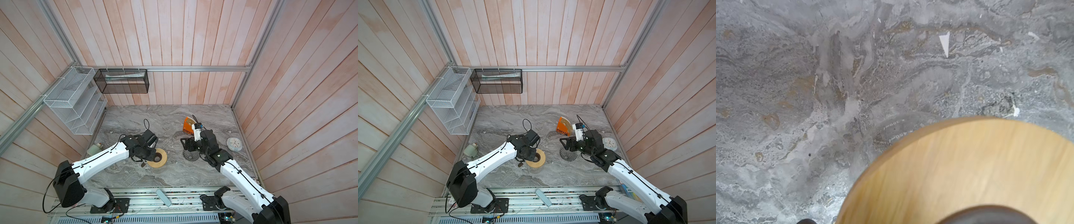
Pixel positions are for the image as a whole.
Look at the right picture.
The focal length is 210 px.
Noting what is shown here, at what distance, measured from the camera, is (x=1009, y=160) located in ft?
0.267

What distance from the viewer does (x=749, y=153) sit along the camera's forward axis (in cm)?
18.4

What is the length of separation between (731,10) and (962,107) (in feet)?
0.707

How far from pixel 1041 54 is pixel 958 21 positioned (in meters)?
0.087

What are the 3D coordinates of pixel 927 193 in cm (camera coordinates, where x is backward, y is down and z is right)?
(-7.6, 2.8, 1.1)

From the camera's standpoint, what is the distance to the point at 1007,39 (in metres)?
0.215

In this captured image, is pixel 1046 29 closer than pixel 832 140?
No

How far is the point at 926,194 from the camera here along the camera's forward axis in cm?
7.6

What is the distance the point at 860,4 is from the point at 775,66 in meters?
0.089

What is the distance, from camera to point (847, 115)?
0.642 feet

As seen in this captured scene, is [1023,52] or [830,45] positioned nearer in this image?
[830,45]

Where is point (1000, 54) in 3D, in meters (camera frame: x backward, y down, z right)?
(-0.215, -0.048, 0.097)

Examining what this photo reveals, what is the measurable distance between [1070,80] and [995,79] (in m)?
0.076

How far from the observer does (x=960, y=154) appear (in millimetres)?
78

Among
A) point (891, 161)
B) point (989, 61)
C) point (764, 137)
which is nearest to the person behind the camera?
point (891, 161)

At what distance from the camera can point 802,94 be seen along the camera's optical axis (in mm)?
188

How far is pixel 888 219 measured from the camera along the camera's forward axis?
0.244ft

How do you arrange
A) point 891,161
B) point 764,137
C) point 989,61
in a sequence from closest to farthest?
1. point 891,161
2. point 764,137
3. point 989,61

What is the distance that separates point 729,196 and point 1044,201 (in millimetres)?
238

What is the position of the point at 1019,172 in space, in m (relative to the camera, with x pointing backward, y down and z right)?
(-0.082, 0.021, 0.046)

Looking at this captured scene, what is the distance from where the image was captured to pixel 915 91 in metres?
0.204

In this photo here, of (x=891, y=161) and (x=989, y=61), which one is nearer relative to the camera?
(x=891, y=161)

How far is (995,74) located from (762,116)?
0.218 meters
